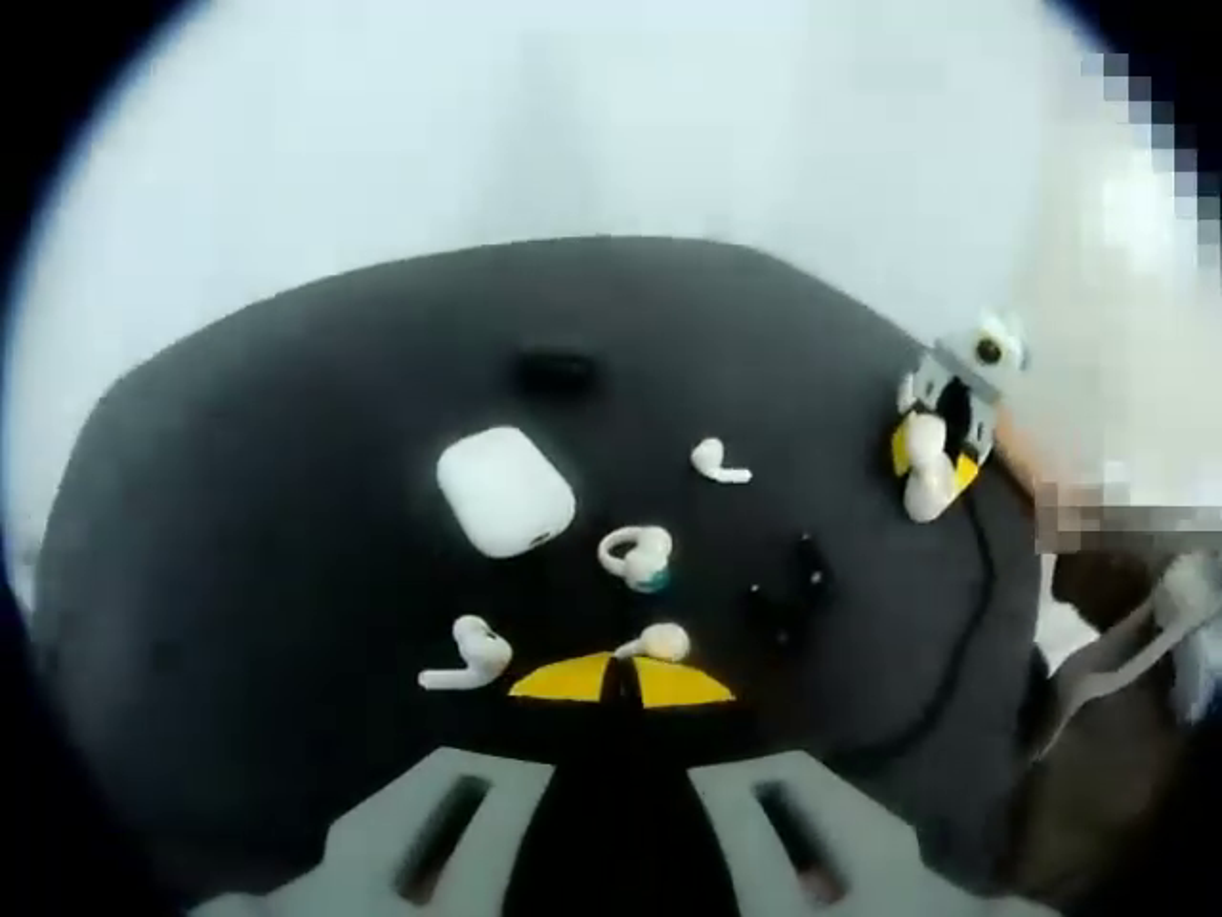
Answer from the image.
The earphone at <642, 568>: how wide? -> Just about 1.1 inches.
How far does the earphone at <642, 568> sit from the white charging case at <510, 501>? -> ~2.2 inches
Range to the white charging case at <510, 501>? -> I'd say 5.8 inches.
